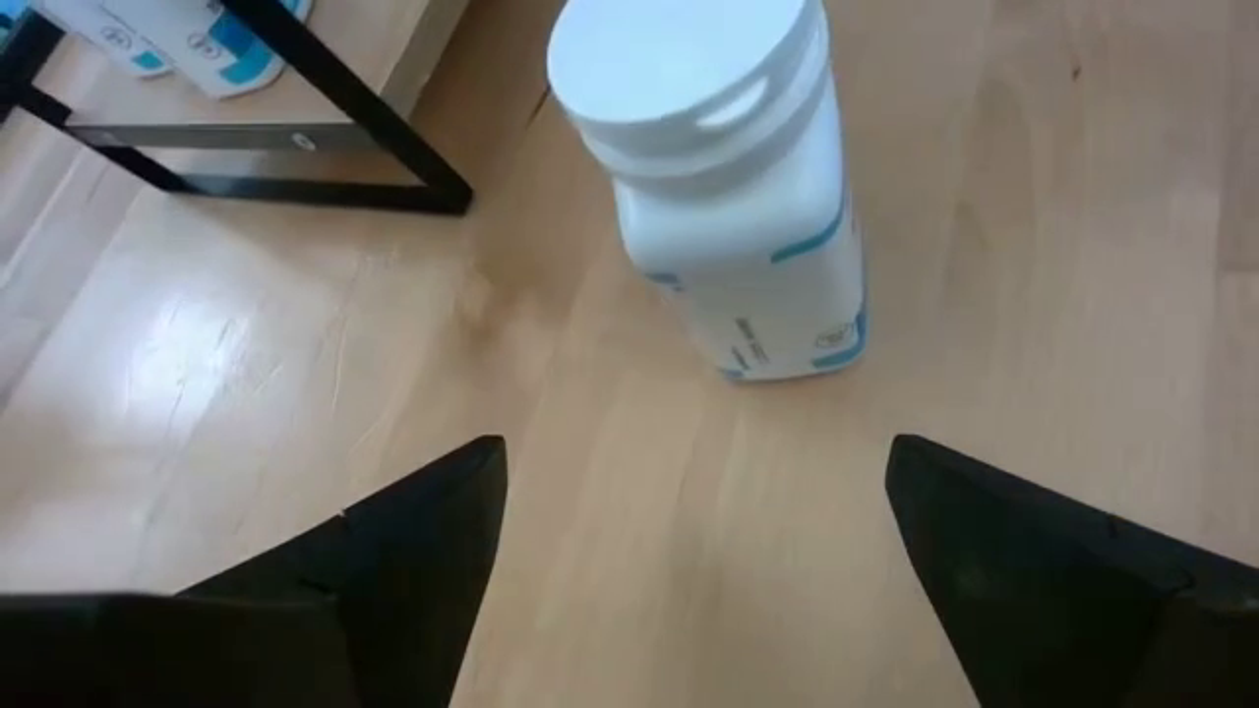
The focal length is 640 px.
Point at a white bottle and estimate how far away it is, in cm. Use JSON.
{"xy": [693, 85], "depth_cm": 8.2}
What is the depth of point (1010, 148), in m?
0.151
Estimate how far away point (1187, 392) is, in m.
0.118
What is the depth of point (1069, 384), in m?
0.127
